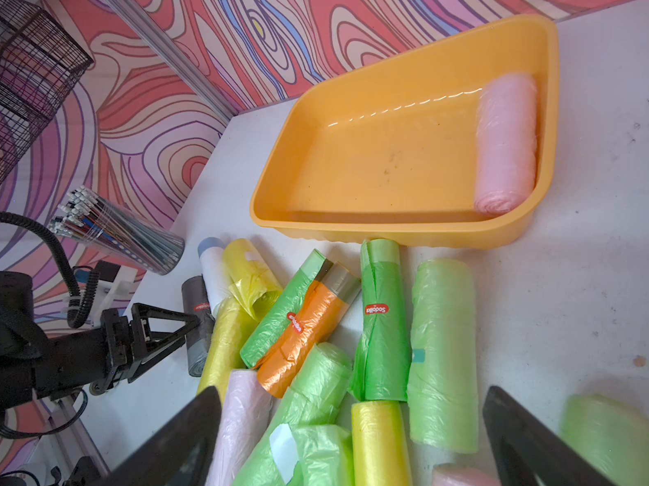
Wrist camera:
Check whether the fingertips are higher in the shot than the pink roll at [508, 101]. No
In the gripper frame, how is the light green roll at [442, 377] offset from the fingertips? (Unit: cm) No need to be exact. Right 7 cm / down 9 cm / forward 8 cm
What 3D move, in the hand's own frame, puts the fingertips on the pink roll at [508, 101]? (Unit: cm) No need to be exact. Right 16 cm / up 9 cm / forward 25 cm
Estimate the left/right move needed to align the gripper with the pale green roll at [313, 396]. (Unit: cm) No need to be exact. Left 4 cm
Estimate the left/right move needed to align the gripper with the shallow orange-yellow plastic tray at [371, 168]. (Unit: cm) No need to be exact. Right 3 cm
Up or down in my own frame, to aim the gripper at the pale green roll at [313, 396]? Down
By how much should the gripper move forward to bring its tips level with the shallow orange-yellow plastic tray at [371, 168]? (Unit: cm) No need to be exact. 35 cm
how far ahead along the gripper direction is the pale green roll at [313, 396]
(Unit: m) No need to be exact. 0.11 m
